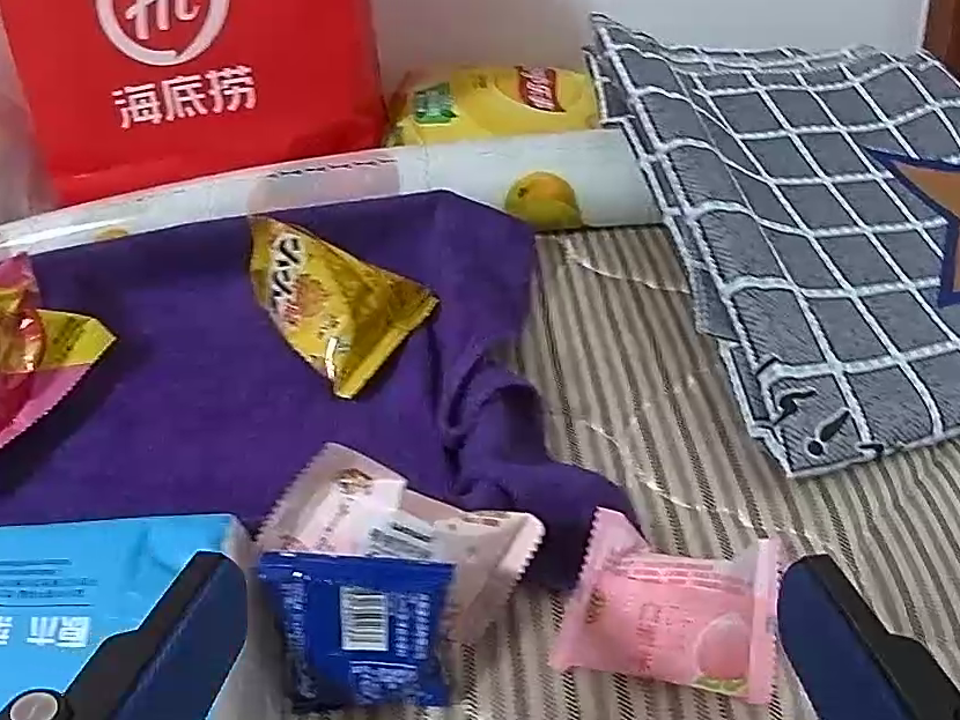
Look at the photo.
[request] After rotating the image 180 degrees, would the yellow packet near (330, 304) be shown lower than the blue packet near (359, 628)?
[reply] Yes
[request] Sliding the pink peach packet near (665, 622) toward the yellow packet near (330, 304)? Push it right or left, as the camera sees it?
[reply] Left
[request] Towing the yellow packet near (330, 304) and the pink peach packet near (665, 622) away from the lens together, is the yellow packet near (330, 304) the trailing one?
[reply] No
